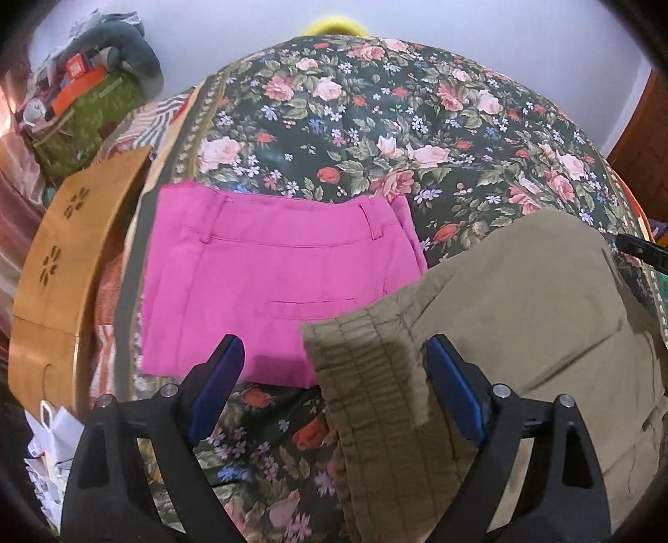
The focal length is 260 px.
> Of pixel 443,243 and the floral bedspread @ 375,125, which has the smaller depth? Reply in plain English.
Should be pixel 443,243.
> Pixel 334,105 closer than pixel 260,179? Answer yes or no.
no
> Give me the depth of pixel 293,164. I need it in centimetres. Reply in plain English.
Roughly 26.8 centimeters.
> If I'm looking through this camera, how far away is pixel 317,275 in centimetres? Reply in plain English.
Estimated at 21.5 centimeters.
> Now find how far the floral bedspread @ 375,125 is from pixel 317,275. I need it in centimetres. Reply in plain English.
They're about 22.7 centimeters apart.
